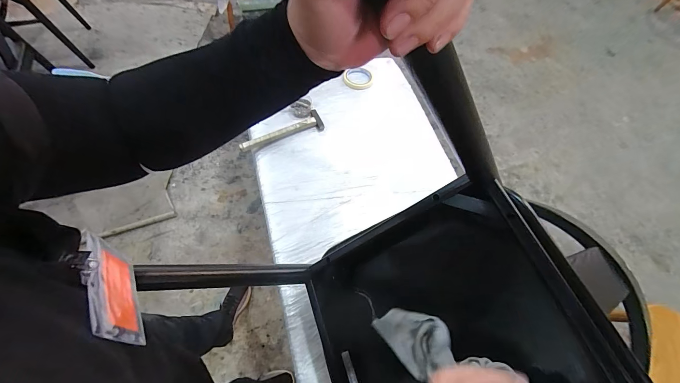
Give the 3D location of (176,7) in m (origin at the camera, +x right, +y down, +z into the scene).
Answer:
(-1.219, -1.367, 2.219)

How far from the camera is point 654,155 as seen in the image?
5.920 feet

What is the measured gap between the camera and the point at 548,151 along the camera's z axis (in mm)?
1728

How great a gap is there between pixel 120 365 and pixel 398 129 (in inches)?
30.68

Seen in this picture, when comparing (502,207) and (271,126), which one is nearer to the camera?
(502,207)

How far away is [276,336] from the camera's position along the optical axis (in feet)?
4.010

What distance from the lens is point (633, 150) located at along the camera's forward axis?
5.756ft

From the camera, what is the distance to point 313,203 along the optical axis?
74.4 cm

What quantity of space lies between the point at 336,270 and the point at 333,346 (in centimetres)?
13.6

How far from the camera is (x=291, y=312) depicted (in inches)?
25.03

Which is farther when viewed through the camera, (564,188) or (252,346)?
(564,188)

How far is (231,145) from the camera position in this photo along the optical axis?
161.8cm

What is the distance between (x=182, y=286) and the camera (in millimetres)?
425

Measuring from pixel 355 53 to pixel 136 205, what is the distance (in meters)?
1.614

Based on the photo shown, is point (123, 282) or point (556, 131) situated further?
point (556, 131)

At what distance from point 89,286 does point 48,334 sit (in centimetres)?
6.3

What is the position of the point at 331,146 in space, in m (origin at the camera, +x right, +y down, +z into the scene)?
(-0.025, -0.126, 0.830)

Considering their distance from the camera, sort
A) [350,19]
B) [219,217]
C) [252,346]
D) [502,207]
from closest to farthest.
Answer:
[350,19], [502,207], [252,346], [219,217]

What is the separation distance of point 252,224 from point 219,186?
0.935 ft

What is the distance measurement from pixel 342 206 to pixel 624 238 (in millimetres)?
1675

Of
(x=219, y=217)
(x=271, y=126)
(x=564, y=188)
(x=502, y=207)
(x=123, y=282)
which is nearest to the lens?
(x=123, y=282)

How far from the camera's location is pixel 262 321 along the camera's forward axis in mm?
1249

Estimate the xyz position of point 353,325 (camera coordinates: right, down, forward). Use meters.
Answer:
(0.025, 0.246, 0.547)
